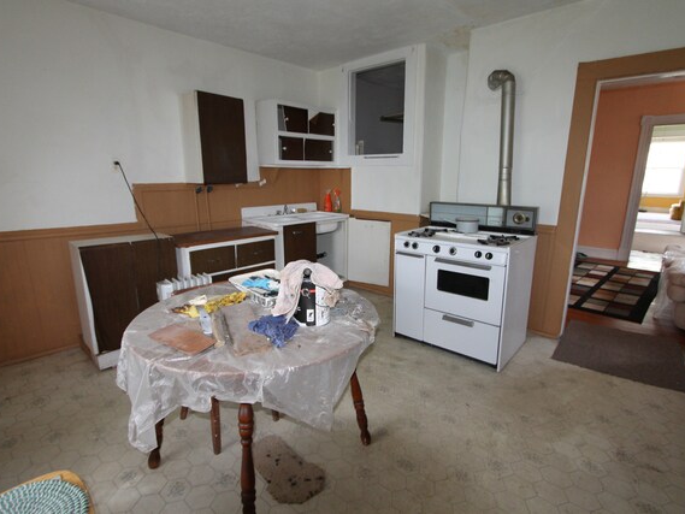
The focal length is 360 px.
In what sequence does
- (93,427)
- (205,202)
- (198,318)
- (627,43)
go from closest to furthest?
(198,318) < (93,427) < (627,43) < (205,202)

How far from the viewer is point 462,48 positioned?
3.53 metres

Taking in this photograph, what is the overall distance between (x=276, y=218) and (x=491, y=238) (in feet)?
7.57

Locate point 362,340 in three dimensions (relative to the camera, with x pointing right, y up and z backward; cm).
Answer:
(9, -34, -151)

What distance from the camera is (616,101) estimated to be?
5.48 metres

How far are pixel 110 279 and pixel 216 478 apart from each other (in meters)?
1.65

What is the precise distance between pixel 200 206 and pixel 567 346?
3561 mm

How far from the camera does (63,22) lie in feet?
8.74

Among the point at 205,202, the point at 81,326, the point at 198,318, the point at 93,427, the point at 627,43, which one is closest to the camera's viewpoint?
the point at 198,318

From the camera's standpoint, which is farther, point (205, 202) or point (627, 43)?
point (205, 202)

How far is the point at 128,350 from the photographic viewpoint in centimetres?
143

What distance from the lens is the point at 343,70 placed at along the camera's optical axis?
409 centimetres

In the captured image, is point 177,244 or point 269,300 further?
point 177,244

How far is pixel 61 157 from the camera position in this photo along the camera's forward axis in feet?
9.12

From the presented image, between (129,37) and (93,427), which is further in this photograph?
(129,37)

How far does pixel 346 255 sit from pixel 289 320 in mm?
2940

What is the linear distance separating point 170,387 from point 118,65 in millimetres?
2800

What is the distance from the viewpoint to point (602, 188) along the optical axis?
579 centimetres

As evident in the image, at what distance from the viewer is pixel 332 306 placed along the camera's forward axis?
165cm

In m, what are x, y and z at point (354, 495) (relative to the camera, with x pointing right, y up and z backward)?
(0.06, -1.10, -1.68)

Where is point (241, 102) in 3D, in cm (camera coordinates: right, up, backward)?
(-93, 142, -337)

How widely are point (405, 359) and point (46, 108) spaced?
128 inches

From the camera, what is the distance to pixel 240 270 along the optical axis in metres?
3.42
